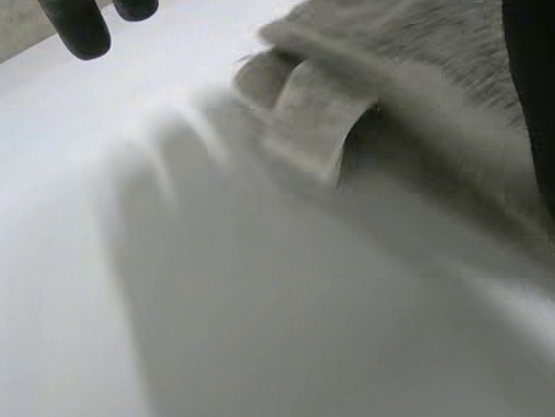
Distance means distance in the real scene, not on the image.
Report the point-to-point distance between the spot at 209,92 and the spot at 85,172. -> 0.108 m
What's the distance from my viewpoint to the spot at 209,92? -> 0.394 m
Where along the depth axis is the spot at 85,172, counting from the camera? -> 0.365 m
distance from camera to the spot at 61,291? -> 0.299 m
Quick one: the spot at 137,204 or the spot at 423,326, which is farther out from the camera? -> the spot at 137,204
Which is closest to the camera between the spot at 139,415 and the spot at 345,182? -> the spot at 139,415
